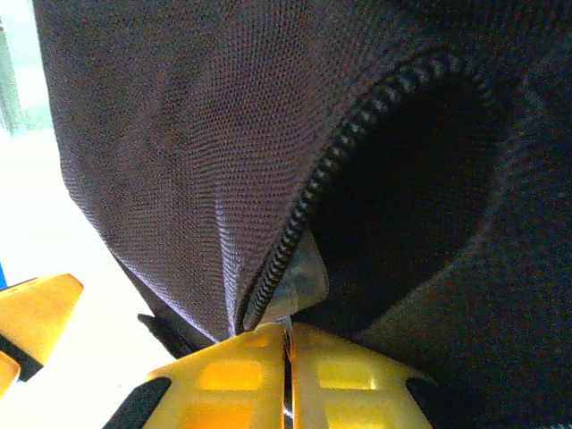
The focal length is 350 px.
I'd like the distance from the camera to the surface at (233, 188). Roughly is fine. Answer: 0.08 m
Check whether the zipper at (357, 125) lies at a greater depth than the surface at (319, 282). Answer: No
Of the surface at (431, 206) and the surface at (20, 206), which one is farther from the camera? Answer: The surface at (20, 206)
